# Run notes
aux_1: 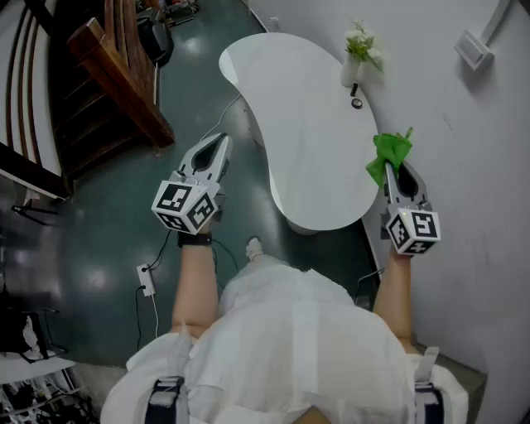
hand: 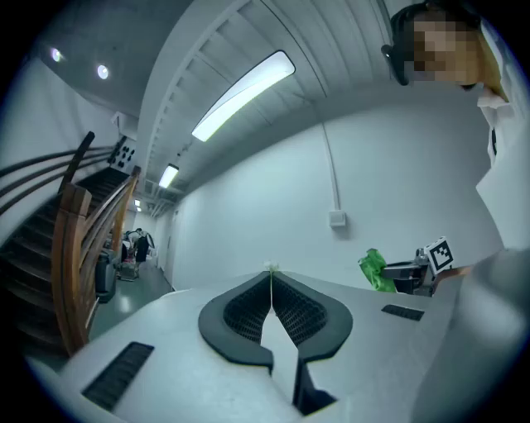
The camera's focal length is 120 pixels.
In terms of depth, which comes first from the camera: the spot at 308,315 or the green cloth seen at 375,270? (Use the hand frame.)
Looking at the spot at 308,315 and the green cloth seen at 375,270, what sits nearer the lens is the spot at 308,315.
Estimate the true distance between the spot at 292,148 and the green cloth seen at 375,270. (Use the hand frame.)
Between the spot at 292,148 and the green cloth seen at 375,270, the distance is 1074 mm.
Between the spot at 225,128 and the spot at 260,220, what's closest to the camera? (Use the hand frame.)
Of the spot at 225,128 and the spot at 260,220, the camera is closer to the spot at 260,220.
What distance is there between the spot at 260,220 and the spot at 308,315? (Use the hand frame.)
The 3D distance between the spot at 260,220 and the spot at 308,315 comes to 980 mm.
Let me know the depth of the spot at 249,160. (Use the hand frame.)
The picture puts the spot at 249,160 at a depth of 1404 mm.
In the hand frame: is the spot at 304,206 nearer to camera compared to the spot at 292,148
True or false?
True.
